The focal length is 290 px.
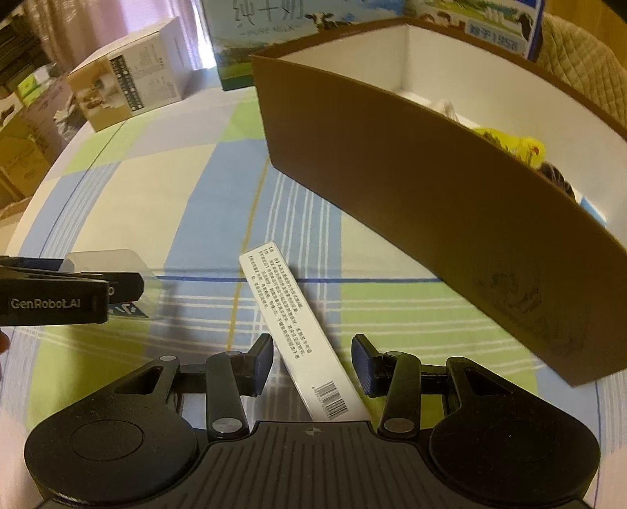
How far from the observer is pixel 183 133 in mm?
328

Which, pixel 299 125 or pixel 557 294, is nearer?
pixel 557 294

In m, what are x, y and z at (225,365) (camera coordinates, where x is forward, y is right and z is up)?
(0.088, -0.028, -0.030)

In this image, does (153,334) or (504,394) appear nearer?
(504,394)

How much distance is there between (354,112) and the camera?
15.2 cm

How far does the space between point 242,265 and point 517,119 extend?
1.153ft

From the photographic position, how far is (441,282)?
206mm

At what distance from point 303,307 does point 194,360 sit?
0.101 meters

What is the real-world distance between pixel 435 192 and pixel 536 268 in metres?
0.073

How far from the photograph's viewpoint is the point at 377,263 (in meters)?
0.218

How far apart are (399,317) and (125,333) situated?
21.3 centimetres

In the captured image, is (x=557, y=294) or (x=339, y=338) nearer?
(x=557, y=294)

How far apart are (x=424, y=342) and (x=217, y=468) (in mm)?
171

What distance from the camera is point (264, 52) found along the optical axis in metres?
0.178

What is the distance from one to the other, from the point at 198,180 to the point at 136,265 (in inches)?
5.31

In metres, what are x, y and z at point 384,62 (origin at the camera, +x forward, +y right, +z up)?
(0.285, 0.088, 0.257)

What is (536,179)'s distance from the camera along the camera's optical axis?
97 millimetres

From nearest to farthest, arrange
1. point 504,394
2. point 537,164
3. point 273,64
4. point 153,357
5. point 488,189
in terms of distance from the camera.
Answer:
point 504,394, point 488,189, point 273,64, point 153,357, point 537,164

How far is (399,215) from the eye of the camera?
19.3 centimetres

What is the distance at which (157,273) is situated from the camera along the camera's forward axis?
22.5cm

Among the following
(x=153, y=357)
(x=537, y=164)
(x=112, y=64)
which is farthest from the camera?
(x=112, y=64)

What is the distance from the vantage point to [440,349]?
18.2 cm

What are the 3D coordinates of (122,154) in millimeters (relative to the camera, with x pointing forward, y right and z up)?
(322, -266, 163)
